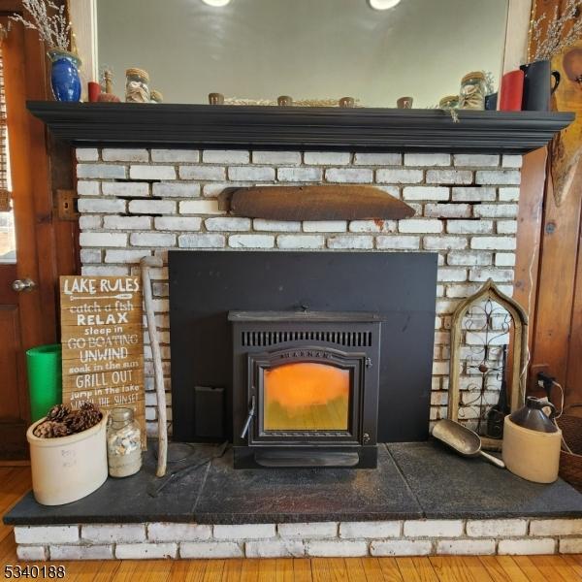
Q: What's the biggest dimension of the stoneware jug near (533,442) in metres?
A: approx. 0.30 m
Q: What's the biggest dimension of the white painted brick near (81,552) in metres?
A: approx. 0.20 m
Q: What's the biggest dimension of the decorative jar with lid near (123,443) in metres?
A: approx. 0.24 m
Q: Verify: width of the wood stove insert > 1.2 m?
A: no
